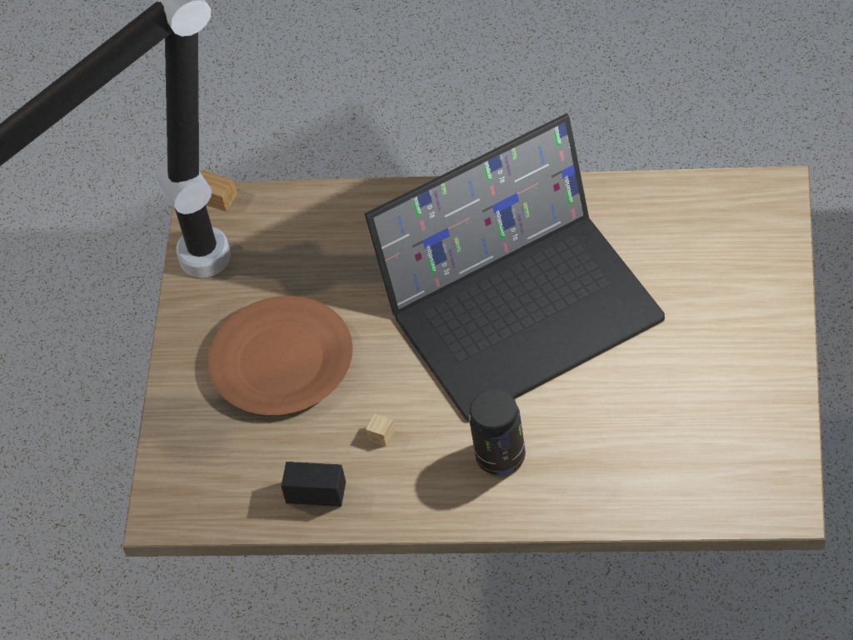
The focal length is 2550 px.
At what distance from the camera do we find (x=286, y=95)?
5.08m

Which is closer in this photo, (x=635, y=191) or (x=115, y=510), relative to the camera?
(x=635, y=191)

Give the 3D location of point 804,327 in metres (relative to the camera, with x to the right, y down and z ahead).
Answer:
(0.558, 0.012, 3.771)

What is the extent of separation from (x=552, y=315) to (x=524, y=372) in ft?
0.36

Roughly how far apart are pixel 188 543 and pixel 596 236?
2.580 ft

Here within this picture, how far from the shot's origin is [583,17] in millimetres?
5115

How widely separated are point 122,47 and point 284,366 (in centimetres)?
56.9

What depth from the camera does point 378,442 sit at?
3730 mm

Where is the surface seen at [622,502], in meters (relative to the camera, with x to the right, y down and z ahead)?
(0.279, 0.260, 3.626)

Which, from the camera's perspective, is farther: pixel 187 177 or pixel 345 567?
pixel 345 567

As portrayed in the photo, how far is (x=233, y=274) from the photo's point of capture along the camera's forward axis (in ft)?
12.96

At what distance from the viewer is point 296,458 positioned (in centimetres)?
373.3

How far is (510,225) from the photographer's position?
12.651 feet

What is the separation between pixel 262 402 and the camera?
3.79 m

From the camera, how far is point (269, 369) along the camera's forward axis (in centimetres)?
383.0

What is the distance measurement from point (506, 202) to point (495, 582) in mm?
824

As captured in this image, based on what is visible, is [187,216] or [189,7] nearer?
[189,7]
